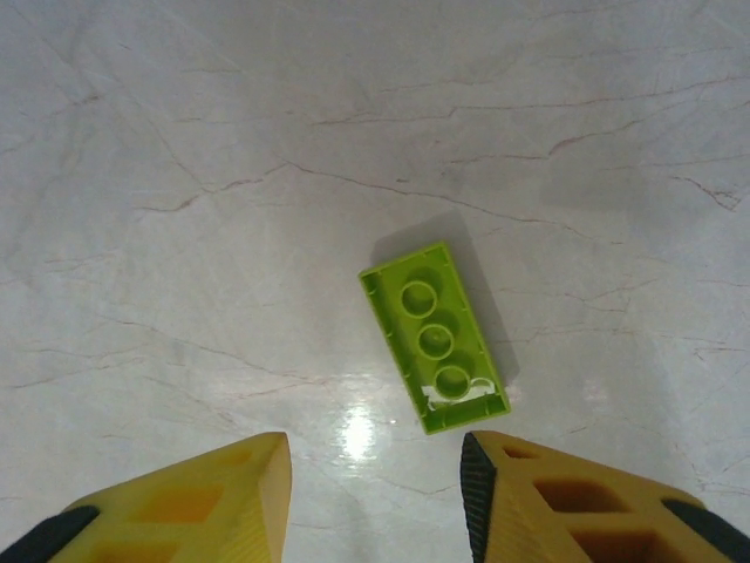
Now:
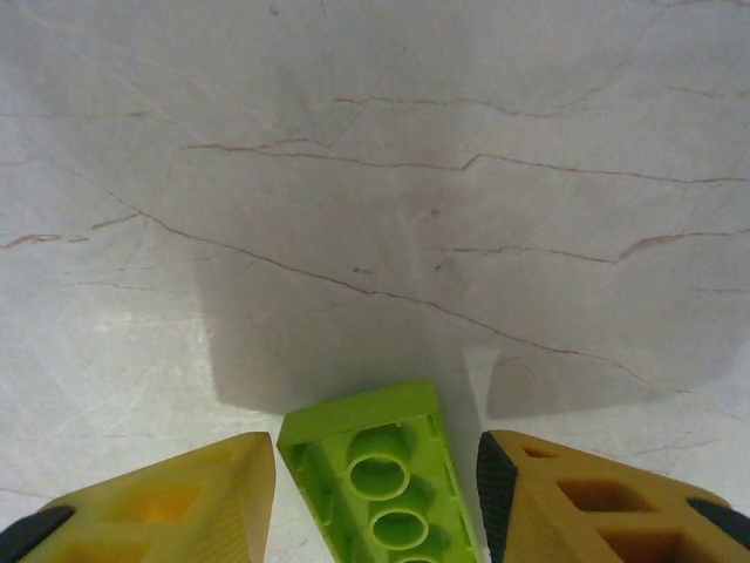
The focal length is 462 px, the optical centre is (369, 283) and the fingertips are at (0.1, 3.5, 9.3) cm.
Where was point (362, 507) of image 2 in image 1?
[411, 325]
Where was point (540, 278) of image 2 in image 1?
[503, 173]
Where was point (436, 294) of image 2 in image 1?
[445, 190]
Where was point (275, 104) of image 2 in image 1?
[352, 97]
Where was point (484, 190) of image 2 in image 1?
[462, 126]
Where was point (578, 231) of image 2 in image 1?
[519, 142]
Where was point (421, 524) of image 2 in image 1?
[449, 341]
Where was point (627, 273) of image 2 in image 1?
[555, 164]
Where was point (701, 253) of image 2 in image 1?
[598, 146]
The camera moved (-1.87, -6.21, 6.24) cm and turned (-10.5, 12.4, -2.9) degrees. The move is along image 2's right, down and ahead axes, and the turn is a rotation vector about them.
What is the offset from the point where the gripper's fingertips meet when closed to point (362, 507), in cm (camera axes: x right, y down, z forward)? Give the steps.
Same point in image 1: (411, 325)
Lens distortion: small
Corrected for the turn = (411, 325) rotated by (10.5, -12.4, 2.9) degrees = (310, 239)
Shift in y = 239 - 507 = -268 px
Pixels from centre = 239 - 283 = -44 px
Depth = (focal length × move down - pixels from centre × move ahead) / shift = (462 × (-6.21) - (-44) × 6.24) / (-268) = (-2869.02 - (-274.56)) / (-268) = -2594.46 / (-268) = 9.7 cm
Right of the camera = (x - centre x) × depth / focal length = (362 - 369) × 9.7 / 462 = -0.1 cm
Down from the camera = (y - centre y) × depth / focal length = (507 - 283) × 9.7 / 462 = 4.7 cm
From the fingertips = (right, down, depth) - fingertips = (-0.1, 4.7, 9.7) - (0.1, 3.5, 9.3) = (-0.2, 1.2, 0.4) cm
Between the fingers? maybe
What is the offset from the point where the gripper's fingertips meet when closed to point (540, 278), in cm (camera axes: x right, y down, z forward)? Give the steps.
Same point in image 1: (503, 173)
Lens distortion: small
Corrected for the turn = (503, 173) rotated by (10.5, -12.4, 2.9) degrees = (412, 89)
Shift in y = 89 - 278 = -189 px
Pixels from centre = 89 - 283 = -194 px
Depth = (focal length × move down - pixels from centre × move ahead) / shift = (462 × (-6.21) - (-194) × 6.24) / (-189) = (-2869.02 - (-1210.56)) / (-189) = -1658.46 / (-189) = 8.8 cm
Right of the camera = (x - centre x) × depth / focal length = (540 - 369) × 8.8 / 462 = 3.3 cm
Down from the camera = (y - centre y) × depth / focal length = (278 - 283) × 8.8 / 462 = -0.1 cm
From the fingertips = (right, down, depth) - fingertips = (3.3, -0.1, 8.8) - (0.1, 3.5, 9.3) = (3.2, -3.6, -0.5) cm
Between the fingers? no
